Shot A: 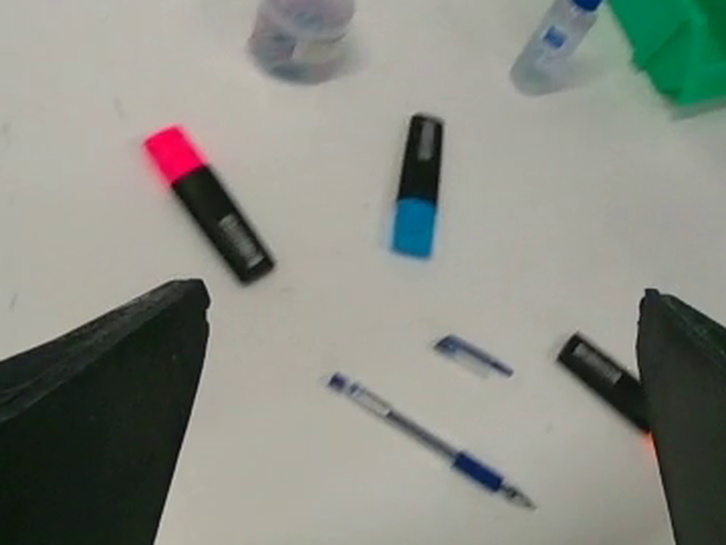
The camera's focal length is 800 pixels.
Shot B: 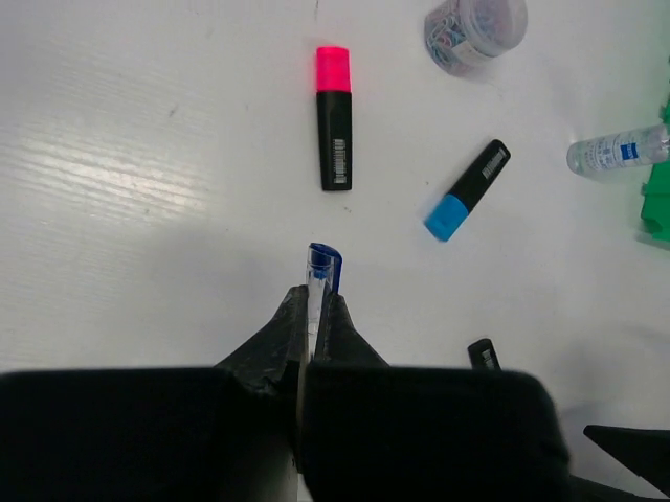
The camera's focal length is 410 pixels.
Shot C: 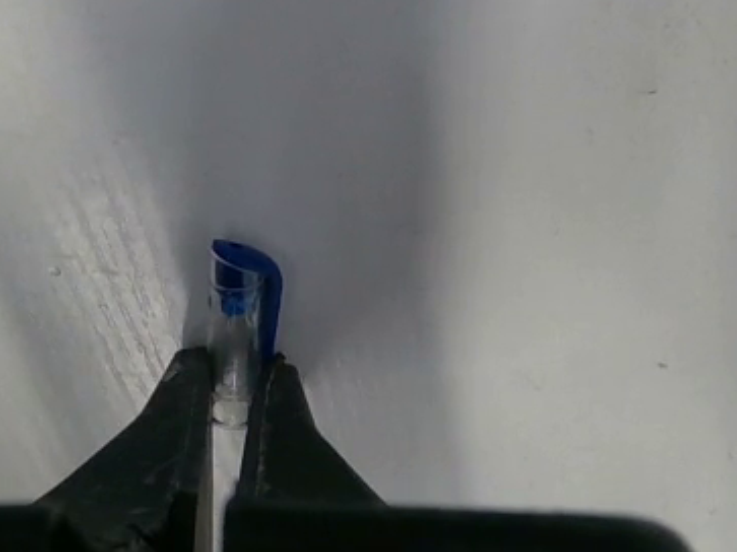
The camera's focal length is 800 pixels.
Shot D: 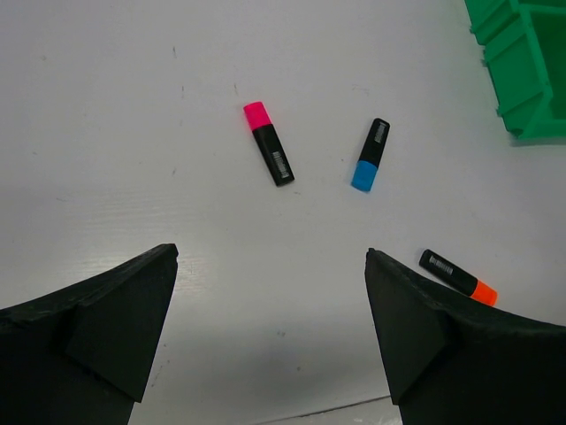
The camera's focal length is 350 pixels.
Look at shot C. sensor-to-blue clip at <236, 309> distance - 0.129m
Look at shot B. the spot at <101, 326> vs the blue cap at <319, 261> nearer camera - the blue cap at <319, 261>
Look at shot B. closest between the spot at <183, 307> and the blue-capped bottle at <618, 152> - the spot at <183, 307>
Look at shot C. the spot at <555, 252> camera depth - 0.129m
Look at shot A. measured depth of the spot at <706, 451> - 0.105m
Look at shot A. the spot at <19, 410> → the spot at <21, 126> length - 0.423m
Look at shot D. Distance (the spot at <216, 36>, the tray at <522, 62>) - 0.424m
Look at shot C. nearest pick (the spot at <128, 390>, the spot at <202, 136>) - the spot at <202, 136>
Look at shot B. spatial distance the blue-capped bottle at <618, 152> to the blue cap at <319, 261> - 0.350m
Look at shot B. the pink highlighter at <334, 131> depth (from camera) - 0.302m
